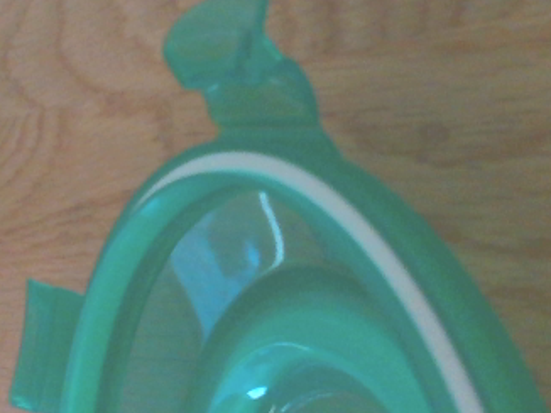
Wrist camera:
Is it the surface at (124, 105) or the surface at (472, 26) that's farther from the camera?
The surface at (124, 105).

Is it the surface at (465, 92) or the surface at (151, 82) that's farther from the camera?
The surface at (151, 82).

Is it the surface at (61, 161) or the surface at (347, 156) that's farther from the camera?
The surface at (61, 161).

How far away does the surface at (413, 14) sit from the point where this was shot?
17.7cm.

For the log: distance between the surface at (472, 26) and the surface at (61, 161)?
14.3cm.

